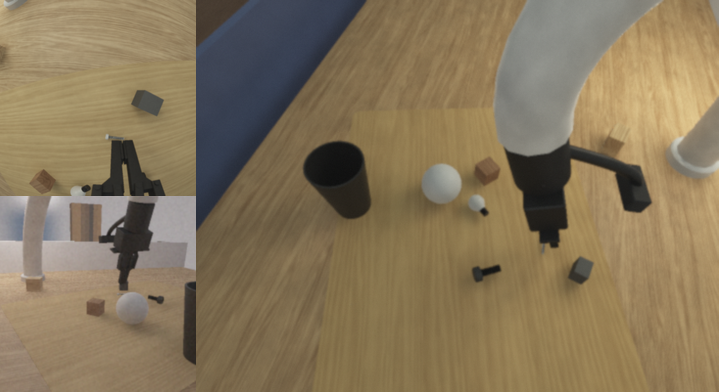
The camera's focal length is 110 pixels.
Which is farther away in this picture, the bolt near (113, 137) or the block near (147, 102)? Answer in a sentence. The farther one is the bolt.
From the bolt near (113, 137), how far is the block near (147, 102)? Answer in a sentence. I'd say 0.068 metres.
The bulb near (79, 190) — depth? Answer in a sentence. It's about 0.143 metres away.
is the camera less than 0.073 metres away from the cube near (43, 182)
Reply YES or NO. NO
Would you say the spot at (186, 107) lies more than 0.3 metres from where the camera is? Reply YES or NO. NO
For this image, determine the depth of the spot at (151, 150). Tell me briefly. Maybe 0.150 metres.
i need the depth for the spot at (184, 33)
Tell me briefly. Looks like 0.134 metres.
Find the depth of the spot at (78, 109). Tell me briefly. Roughly 0.151 metres from the viewpoint.
